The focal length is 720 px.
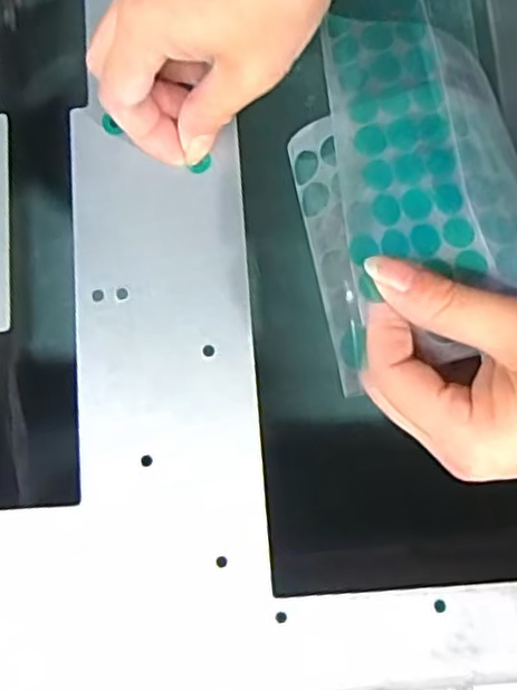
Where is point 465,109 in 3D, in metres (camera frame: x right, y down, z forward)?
(0.086, -0.099, 0.291)

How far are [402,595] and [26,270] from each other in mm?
276

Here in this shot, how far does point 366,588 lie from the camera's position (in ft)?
0.963

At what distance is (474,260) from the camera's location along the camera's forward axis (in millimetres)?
260

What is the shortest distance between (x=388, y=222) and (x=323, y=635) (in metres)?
0.156

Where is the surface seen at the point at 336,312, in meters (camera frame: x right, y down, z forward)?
(0.029, -0.014, 0.268)

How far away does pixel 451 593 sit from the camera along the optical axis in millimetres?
293

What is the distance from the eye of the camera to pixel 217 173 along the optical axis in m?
0.297

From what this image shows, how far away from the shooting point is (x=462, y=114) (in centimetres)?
28.9

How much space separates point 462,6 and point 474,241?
27.5cm

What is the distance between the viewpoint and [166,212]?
298 millimetres

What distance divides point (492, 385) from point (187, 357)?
0.120 metres

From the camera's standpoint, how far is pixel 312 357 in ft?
1.399

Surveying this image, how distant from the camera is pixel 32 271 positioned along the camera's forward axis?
0.433m

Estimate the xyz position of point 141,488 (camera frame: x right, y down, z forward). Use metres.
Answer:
(-0.046, 0.053, 0.294)

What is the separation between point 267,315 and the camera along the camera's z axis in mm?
428

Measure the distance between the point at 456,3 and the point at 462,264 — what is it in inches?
11.17

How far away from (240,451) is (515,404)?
111mm
